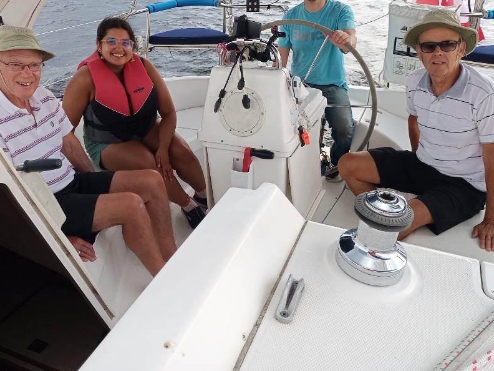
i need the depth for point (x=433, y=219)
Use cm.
213.2 cm
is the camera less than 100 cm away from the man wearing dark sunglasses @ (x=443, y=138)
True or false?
false
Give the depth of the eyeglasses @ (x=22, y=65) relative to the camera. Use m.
2.081 m
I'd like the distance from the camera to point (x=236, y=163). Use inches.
90.9 in
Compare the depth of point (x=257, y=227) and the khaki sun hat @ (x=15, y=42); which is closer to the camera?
point (x=257, y=227)
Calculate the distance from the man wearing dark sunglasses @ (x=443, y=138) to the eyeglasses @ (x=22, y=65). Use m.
1.753 m
